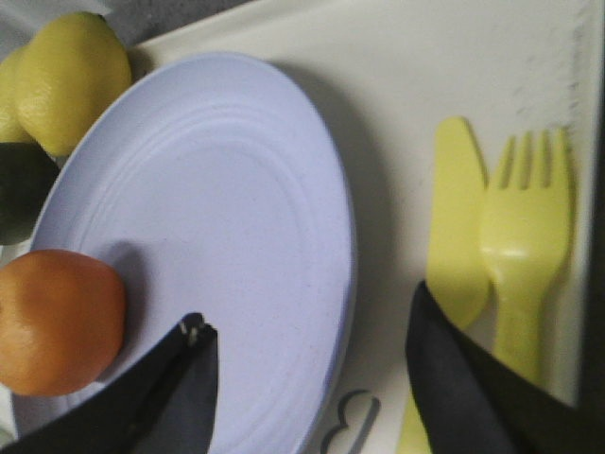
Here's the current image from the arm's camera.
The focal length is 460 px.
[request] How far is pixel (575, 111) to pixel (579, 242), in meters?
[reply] Roughly 0.044 meters.
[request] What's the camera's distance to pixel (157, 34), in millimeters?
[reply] Roughly 324 millimeters.
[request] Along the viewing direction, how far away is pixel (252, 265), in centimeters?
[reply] Roughly 21.4 centimeters.
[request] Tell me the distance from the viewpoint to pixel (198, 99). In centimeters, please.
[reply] Roughly 26.6 centimeters.
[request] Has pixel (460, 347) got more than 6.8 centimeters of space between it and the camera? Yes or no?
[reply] Yes.
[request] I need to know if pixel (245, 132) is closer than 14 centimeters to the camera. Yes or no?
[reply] No.
